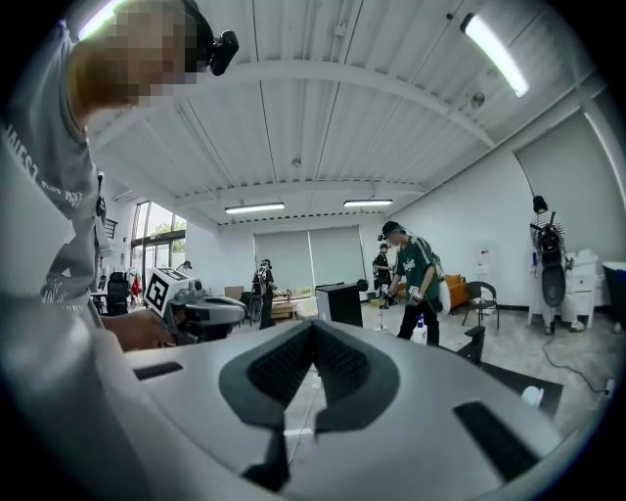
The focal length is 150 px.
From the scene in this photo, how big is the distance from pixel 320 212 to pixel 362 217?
1481 mm

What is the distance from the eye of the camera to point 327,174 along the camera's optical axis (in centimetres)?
240.8

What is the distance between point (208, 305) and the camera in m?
0.210

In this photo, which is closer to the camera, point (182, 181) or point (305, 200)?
point (182, 181)

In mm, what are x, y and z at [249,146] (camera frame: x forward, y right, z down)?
(1573, -790, -1286)

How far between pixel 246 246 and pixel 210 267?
1277 millimetres

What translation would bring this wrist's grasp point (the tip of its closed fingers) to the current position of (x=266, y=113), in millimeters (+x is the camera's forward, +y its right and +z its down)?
(1069, -465, -1431)

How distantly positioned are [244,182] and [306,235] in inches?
103.23

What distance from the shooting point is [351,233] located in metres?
4.762

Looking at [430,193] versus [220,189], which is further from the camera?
[430,193]

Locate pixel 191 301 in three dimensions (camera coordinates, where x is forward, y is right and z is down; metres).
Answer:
(0.213, -0.217, 0.097)

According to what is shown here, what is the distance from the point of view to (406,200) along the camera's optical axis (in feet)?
11.455

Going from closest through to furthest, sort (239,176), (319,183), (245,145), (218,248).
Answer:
(245,145)
(239,176)
(319,183)
(218,248)

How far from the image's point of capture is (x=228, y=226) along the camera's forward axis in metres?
4.189

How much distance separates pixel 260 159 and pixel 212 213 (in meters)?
2.389

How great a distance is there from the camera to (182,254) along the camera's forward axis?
409.4 centimetres

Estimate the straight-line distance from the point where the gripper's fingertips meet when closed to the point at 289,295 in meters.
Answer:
4.259

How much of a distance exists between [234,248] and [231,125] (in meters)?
3.532

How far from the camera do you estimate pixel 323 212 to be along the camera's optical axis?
4347 mm

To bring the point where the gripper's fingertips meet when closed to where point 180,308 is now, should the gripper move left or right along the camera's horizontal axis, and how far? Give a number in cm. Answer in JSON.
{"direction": "left", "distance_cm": 21.7}

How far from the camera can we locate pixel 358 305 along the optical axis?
1392mm

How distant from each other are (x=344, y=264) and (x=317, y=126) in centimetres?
384.4

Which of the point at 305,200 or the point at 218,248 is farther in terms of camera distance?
the point at 218,248

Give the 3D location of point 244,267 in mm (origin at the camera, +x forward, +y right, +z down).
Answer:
(4096, -2009, 576)

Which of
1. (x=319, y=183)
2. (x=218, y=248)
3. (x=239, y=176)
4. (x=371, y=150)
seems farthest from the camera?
(x=218, y=248)

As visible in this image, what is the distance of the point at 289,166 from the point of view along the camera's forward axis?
83.02 inches

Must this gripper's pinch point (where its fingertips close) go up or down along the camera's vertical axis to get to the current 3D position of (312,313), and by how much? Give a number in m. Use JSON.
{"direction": "down", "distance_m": 1.528}
